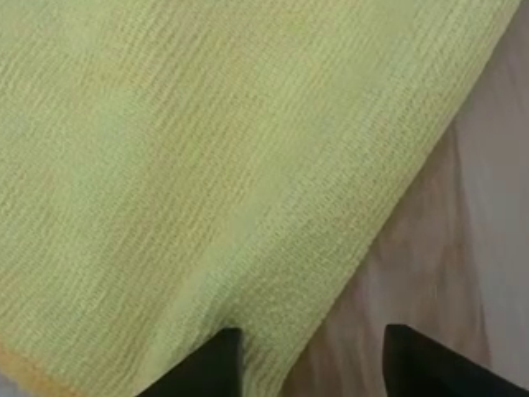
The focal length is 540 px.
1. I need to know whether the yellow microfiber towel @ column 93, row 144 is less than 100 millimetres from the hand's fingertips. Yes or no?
Yes.
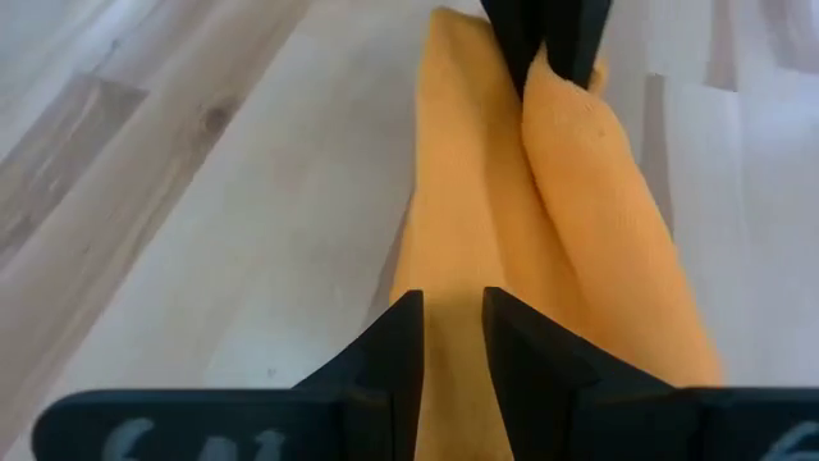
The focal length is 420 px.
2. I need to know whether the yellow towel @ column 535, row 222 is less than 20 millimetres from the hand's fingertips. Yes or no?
No.
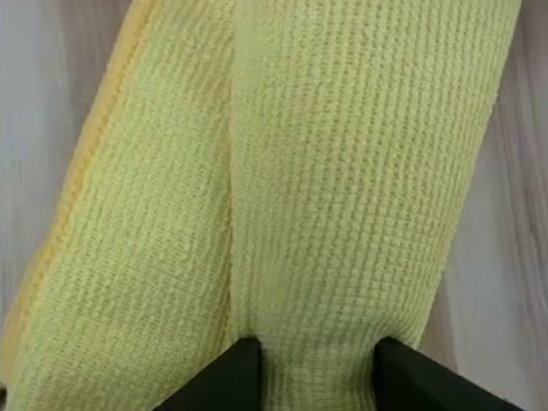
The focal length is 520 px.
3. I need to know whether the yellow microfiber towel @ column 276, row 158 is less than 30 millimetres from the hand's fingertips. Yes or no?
No.
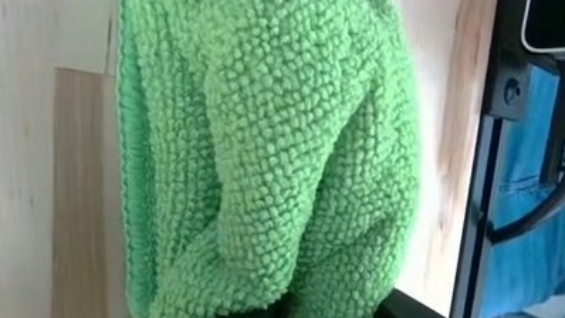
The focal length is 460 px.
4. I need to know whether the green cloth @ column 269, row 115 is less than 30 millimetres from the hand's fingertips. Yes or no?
No.
